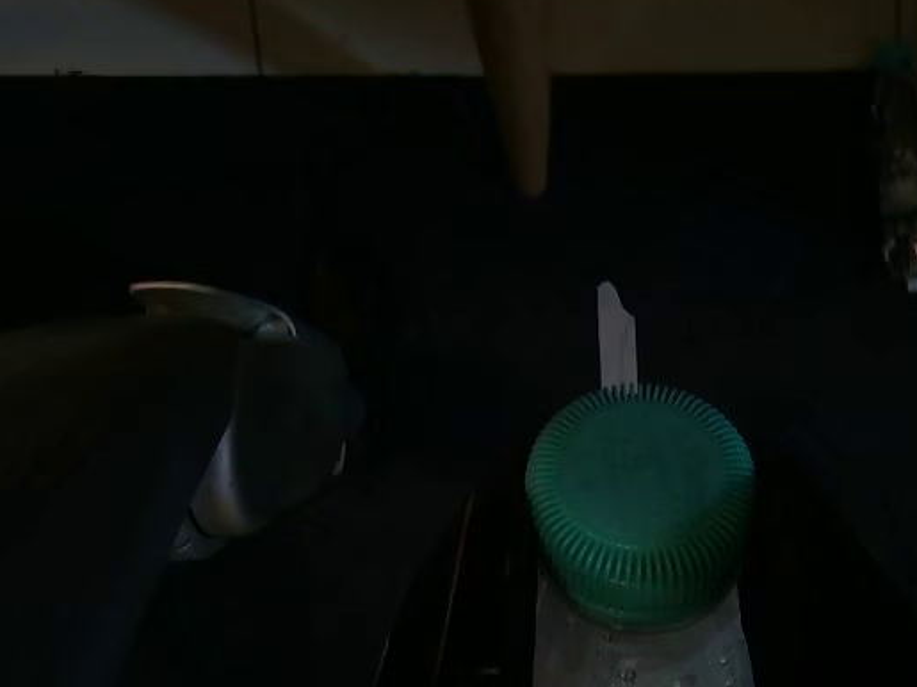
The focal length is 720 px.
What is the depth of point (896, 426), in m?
0.61
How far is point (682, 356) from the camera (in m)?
0.59
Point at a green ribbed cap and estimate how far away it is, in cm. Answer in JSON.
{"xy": [640, 472], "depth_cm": 8.3}
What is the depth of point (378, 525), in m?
0.58
